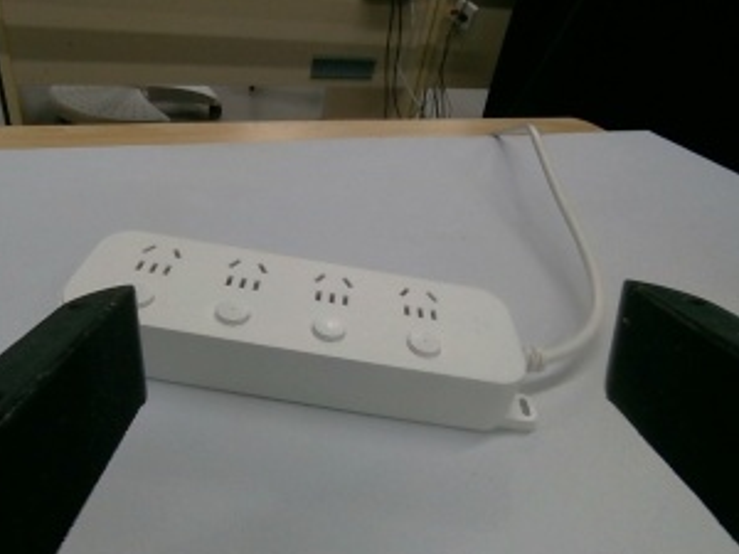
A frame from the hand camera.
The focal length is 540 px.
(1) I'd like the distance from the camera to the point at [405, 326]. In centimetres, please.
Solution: 24.0
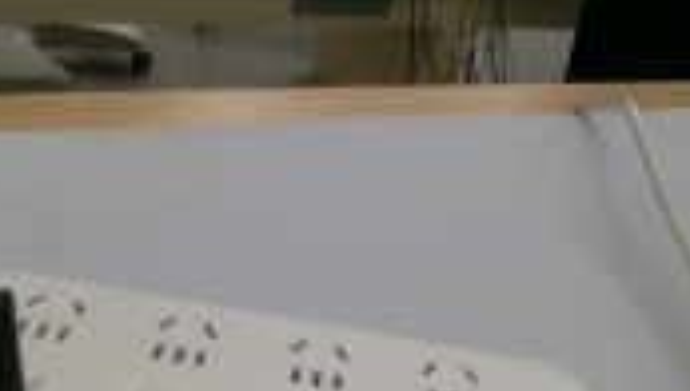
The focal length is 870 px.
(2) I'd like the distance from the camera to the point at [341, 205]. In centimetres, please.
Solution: 42.1
